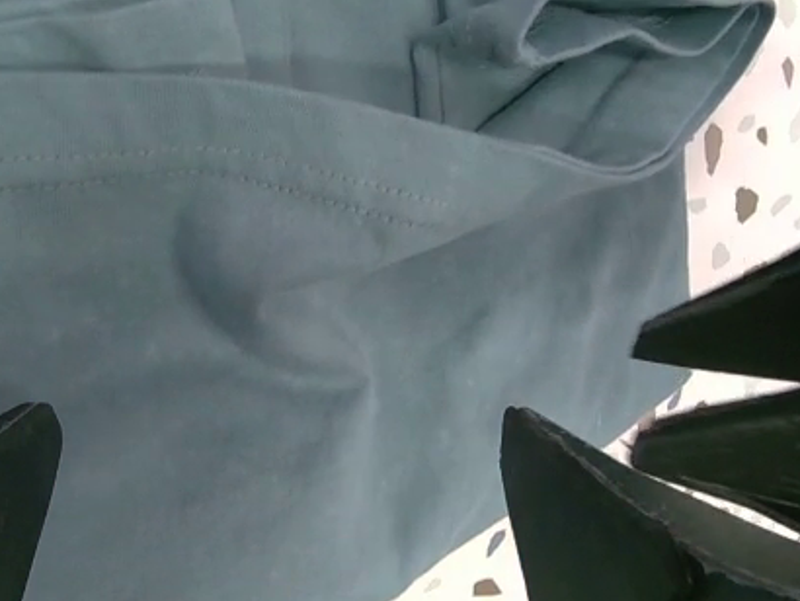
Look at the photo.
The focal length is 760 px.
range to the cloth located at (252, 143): 16.8 centimeters.
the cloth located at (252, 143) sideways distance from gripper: 0.6 centimeters left.
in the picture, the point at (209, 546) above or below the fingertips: Below.
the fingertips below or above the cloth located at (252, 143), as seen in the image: Below.
